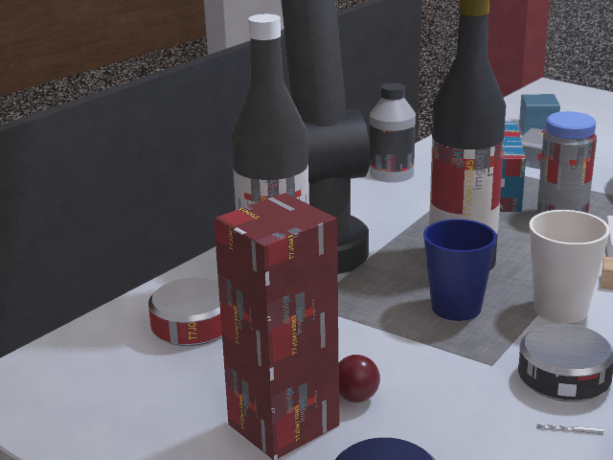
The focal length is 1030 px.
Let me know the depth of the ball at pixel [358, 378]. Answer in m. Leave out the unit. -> 0.910
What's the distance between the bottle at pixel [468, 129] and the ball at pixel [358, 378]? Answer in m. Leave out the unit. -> 0.303
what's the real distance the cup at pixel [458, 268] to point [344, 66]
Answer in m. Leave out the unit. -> 0.793
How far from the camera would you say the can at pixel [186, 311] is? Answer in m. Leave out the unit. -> 1.016
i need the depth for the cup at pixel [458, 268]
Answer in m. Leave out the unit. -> 1.018
